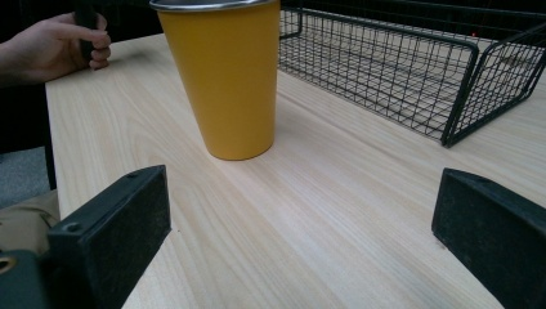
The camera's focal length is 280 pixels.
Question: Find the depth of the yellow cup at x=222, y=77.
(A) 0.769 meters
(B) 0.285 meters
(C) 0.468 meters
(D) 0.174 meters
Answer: (D) 0.174 meters

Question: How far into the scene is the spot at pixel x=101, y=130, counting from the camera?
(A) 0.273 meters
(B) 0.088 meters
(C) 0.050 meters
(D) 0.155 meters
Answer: (A) 0.273 meters

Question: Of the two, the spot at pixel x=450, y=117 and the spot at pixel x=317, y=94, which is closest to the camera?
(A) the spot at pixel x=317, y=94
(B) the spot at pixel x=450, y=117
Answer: (B) the spot at pixel x=450, y=117

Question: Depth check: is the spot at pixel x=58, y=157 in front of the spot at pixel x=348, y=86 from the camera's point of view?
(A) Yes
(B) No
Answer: (A) Yes

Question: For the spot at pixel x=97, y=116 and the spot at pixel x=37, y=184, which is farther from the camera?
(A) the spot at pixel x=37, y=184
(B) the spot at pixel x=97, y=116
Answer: (A) the spot at pixel x=37, y=184

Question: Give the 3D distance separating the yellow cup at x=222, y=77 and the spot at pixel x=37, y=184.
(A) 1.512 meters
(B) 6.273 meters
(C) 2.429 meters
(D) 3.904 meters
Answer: (A) 1.512 meters

